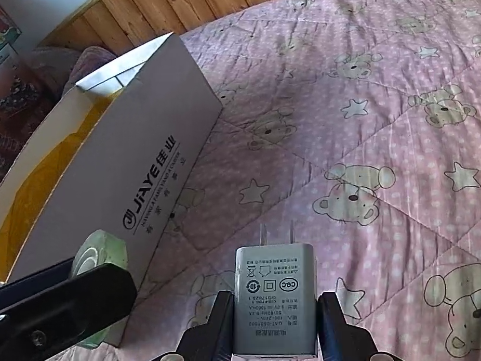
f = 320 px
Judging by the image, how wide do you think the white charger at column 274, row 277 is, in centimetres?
Maybe 3.0 cm.
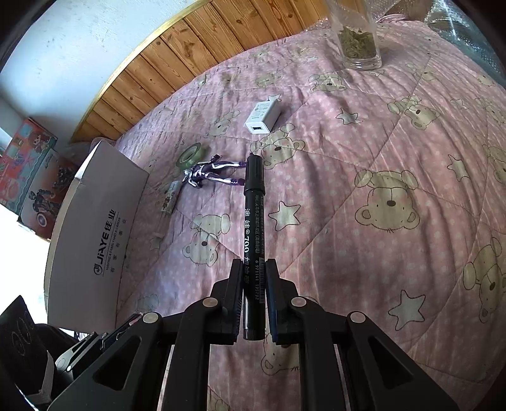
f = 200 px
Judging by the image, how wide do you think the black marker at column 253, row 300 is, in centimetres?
Maybe 1.3 cm.
